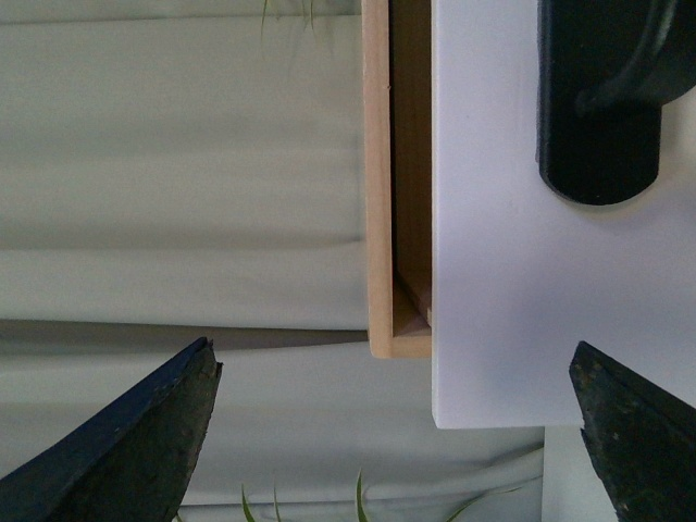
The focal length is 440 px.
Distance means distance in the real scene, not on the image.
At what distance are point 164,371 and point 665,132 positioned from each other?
128 millimetres

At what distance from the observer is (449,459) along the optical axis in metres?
0.496

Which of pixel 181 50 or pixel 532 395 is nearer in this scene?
pixel 532 395

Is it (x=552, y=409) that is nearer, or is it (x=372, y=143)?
(x=552, y=409)

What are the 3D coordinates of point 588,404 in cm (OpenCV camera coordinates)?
(5.2, 2.9, 9.3)

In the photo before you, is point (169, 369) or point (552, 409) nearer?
point (169, 369)

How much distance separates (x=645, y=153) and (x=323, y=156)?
1.218ft

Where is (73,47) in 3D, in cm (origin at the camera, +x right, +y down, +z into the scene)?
(-27.8, -22.3, 43.6)

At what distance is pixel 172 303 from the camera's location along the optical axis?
456 millimetres

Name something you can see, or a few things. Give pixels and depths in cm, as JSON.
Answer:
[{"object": "pale curtain", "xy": [162, 163], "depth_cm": 45.0}]

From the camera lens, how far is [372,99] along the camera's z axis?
7.36 inches

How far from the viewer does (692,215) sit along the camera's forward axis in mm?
110

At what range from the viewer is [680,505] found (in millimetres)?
70

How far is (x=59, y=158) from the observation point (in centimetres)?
44.7

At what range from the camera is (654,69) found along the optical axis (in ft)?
0.261

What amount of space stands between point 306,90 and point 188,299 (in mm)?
249

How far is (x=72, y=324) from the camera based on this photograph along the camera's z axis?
460 mm

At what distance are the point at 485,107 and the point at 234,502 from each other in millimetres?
501
